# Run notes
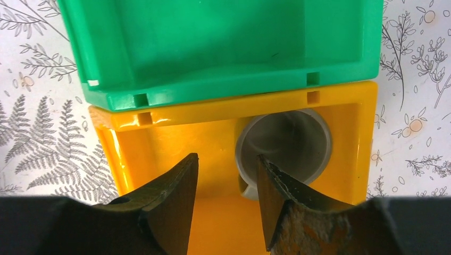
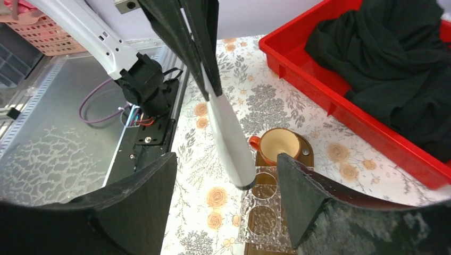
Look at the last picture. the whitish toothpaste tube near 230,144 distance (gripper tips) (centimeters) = 2.3
